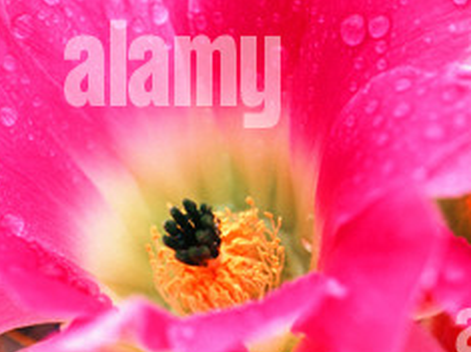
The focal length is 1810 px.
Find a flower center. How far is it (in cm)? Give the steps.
Pixel: (215, 257)
Opposite edges: (153, 267), (283, 249)
Apparent size = √((283 − 153)² + (267 − 249)²) = 131 px
True size ≈ 1.9 cm
Distance from the camera = focal length × true size / apparent size = 1810 × 1.9 / 131 = 26.3 cm
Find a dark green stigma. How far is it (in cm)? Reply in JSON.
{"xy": [193, 235], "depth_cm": 24.7}
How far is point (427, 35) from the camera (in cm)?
22.2
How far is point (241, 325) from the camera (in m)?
0.205
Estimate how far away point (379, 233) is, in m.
0.206
